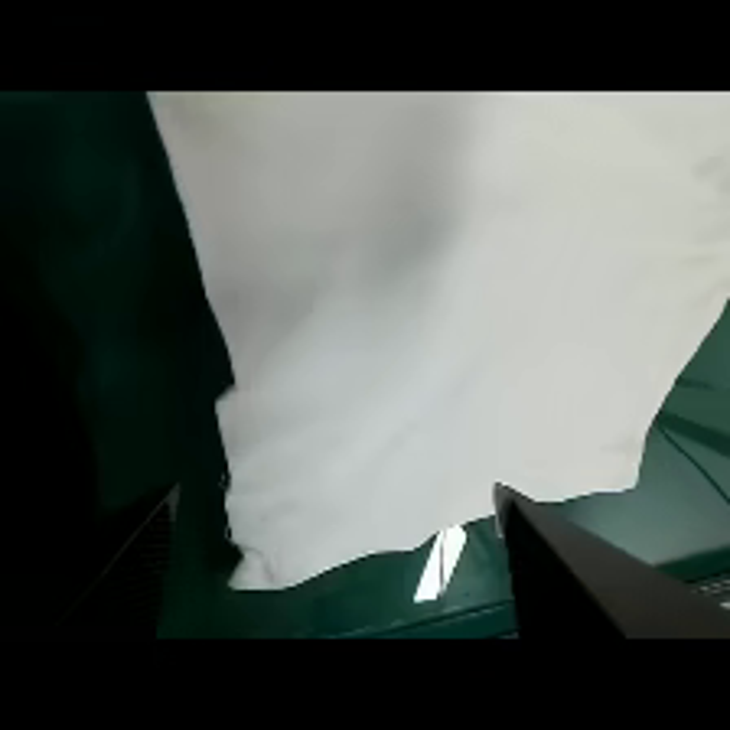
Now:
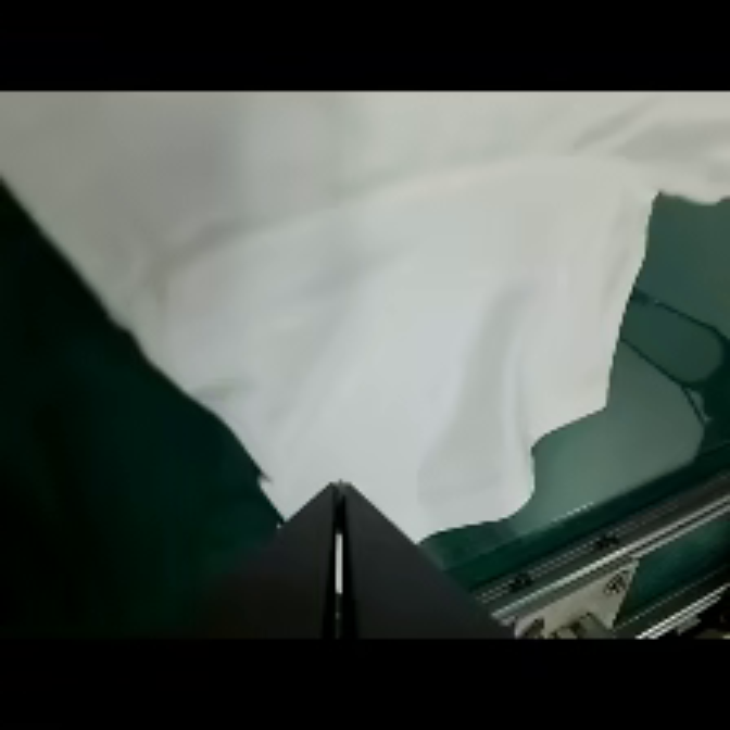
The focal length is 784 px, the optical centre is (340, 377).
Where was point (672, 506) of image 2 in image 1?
out of view
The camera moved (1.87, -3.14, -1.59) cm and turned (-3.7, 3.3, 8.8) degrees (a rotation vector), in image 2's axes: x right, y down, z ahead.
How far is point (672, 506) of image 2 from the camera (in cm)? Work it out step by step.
Same point in image 1: out of view, so can't triangulate
Depth ≈ 51.8 cm
